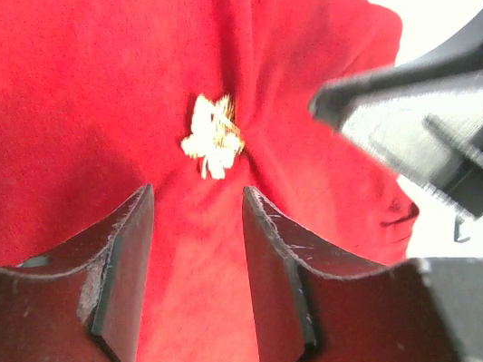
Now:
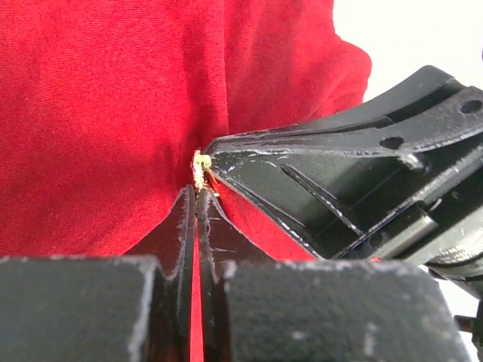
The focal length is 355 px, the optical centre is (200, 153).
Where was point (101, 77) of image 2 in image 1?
[136, 15]
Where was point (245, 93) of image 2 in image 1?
[273, 44]
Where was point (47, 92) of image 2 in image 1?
[89, 23]
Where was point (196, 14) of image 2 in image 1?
out of view
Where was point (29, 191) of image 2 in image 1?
[75, 112]
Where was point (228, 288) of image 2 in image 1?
on the gripper
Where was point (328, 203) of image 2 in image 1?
moved
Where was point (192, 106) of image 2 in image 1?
[222, 51]
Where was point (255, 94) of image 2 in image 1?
[283, 46]
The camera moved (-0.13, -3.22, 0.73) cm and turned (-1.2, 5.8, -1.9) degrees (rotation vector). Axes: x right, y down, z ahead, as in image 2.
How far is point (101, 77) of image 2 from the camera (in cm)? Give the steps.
Match in image 1: (136, 15)
Lens distortion: small
Without the rotation = (136, 15) rotated by (1.2, -5.8, 1.9) degrees = (102, 0)
Shift in y = 0 - 77 = -77 px
Pixels from centre = 0 - 153 = -153 px
Depth = (focal length * move down - pixels from centre * move ahead) / shift = (355 * (-3.22) - (-153) * 0.73) / (-77) = (-1143.1 - (-111.69)) / (-77) = -1031.41 / (-77) = 13.4 cm
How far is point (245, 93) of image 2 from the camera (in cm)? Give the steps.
Match in image 1: (273, 44)
Lens distortion: small
Without the rotation = (273, 44) rotated by (1.2, -5.8, 1.9) degrees = (240, 39)
Shift in y = 39 - 93 = -54 px
Pixels from centre = 39 - 153 = -114 px
Depth = (focal length * move down - pixels from centre * move ahead) / shift = (355 * (-3.22) - (-114) * 0.73) / (-54) = (-1143.1 - (-83.22)) / (-54) = -1059.88 / (-54) = 19.6 cm
